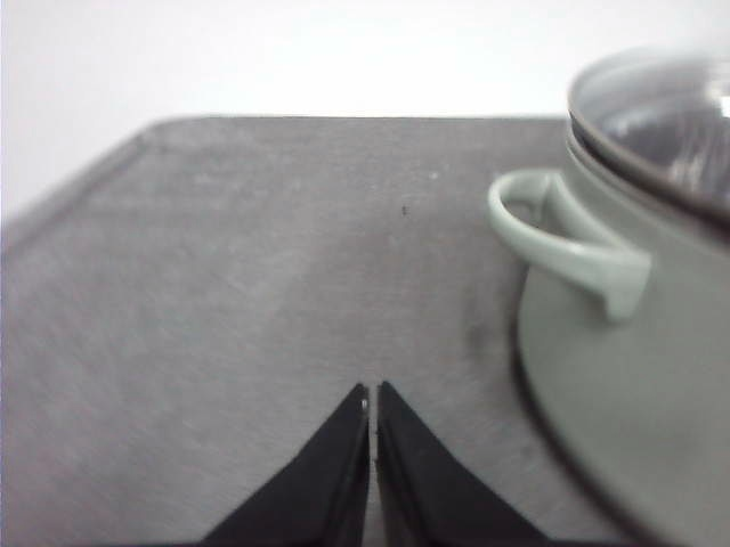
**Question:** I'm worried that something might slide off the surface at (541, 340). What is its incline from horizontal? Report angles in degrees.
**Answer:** 89

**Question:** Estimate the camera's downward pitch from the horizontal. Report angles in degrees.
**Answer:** 33

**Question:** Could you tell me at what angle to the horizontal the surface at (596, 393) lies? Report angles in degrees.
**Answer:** 89

